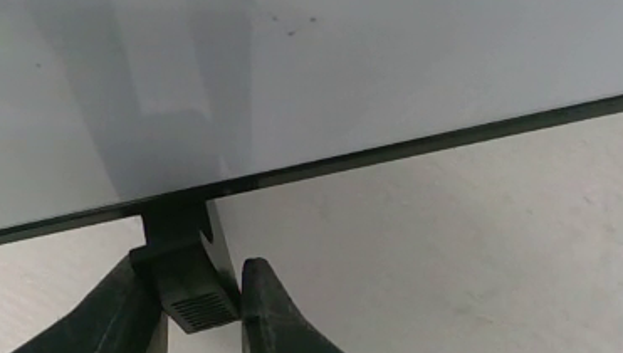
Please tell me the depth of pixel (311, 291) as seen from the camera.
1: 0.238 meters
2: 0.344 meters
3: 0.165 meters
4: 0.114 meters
3: 0.165 meters
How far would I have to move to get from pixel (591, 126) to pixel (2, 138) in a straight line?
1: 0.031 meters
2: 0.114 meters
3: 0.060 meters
2: 0.114 meters
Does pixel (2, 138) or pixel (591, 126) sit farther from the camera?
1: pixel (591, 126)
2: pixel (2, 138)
1: pixel (591, 126)
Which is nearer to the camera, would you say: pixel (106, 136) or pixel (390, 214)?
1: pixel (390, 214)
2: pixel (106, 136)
2: pixel (106, 136)
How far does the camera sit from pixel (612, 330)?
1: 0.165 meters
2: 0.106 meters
1: 0.165 meters
